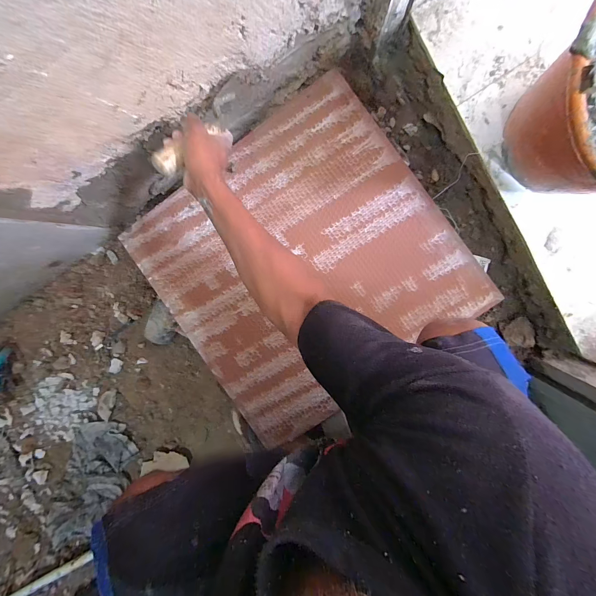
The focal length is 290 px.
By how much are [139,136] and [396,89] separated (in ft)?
1.626

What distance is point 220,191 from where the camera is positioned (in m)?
0.402

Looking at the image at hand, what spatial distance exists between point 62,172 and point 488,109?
2.284 feet

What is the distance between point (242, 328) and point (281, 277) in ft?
0.897

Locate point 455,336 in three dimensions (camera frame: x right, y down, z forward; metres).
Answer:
(0.156, 0.038, 0.284)

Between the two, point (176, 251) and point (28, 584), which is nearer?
point (176, 251)

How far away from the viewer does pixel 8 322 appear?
2.415ft

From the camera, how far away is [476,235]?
23.83 inches

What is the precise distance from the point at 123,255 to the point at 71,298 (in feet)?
0.564

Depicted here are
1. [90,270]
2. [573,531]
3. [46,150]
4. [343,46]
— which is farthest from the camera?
[90,270]

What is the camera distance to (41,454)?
2.681ft

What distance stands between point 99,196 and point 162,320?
276mm

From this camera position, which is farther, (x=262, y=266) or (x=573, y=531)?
(x=262, y=266)

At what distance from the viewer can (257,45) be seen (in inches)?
16.66

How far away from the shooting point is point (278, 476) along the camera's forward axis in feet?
0.989

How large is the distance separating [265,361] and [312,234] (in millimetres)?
296

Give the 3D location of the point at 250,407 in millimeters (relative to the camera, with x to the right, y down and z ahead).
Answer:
(-105, 240, 629)

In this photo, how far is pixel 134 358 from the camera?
73.7cm

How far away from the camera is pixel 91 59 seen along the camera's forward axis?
12.22 inches

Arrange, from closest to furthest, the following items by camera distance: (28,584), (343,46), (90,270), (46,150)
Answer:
1. (46,150)
2. (343,46)
3. (90,270)
4. (28,584)

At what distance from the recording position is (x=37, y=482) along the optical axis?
2.696 feet

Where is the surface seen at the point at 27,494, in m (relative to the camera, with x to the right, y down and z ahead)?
(-0.808, 0.588, 0.861)

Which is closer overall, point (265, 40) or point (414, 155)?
point (265, 40)
